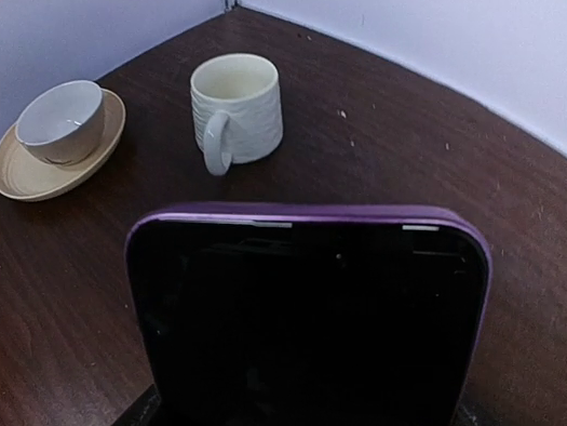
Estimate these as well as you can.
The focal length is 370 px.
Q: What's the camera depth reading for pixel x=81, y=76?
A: 54.3 cm.
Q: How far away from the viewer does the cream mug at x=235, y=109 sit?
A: 34.1 cm.
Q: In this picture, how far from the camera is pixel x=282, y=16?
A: 64.1 cm.
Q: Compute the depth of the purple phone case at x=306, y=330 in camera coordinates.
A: 6.6 cm.
